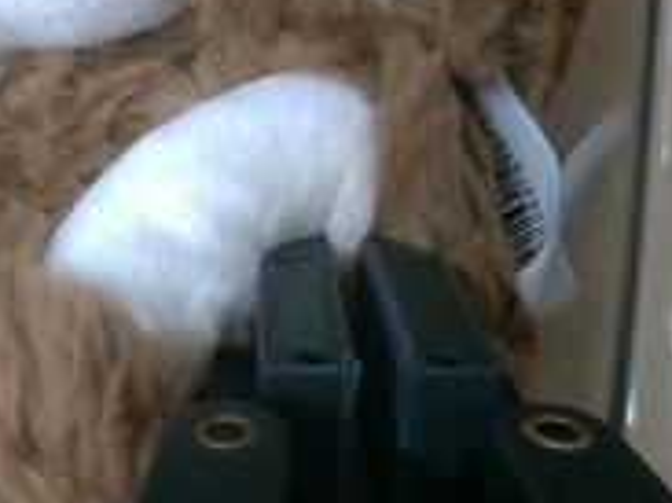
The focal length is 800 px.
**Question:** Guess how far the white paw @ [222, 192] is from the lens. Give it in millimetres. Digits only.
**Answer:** 99

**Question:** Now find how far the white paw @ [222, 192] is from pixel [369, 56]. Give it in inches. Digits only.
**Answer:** 1.6

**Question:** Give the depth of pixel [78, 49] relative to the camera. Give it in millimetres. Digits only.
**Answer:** 119

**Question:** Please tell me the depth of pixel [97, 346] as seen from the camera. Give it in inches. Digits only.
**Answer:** 3.5

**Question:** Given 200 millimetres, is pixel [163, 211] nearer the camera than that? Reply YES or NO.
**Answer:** YES

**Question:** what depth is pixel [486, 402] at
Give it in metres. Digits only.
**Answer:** 0.078

